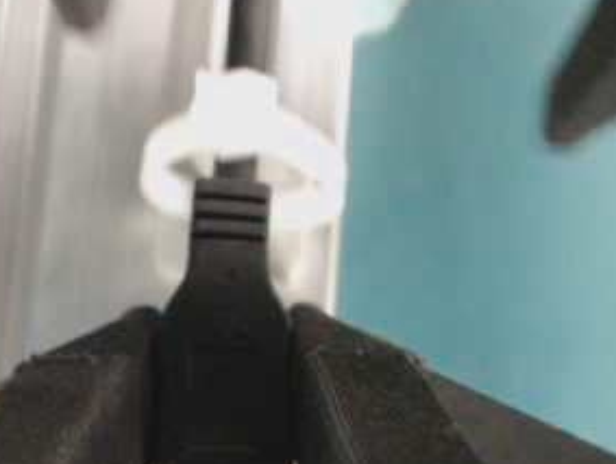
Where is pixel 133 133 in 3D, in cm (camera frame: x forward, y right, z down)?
(19.3, -2.4, -1.4)

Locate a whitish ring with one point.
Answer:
(242, 164)

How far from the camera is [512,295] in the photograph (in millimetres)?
220

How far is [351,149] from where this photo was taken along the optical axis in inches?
8.77

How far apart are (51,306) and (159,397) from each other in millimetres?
48

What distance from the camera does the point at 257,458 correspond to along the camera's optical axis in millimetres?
141

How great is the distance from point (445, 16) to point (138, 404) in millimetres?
118

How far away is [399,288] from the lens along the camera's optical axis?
0.218 metres

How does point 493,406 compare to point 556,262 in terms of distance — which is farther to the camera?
point 556,262

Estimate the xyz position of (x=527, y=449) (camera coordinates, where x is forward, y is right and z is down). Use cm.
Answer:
(11.0, 1.7, 1.7)

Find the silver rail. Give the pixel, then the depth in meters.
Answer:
[25,245], 0.187 meters

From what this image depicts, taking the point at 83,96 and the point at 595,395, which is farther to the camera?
the point at 595,395

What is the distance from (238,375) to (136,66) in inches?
2.65

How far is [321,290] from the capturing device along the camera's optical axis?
0.189 m

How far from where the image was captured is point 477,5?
0.231 m

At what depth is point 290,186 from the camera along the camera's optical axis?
0.584 ft

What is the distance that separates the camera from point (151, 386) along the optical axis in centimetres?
13.9

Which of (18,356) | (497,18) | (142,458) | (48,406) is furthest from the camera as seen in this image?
(497,18)
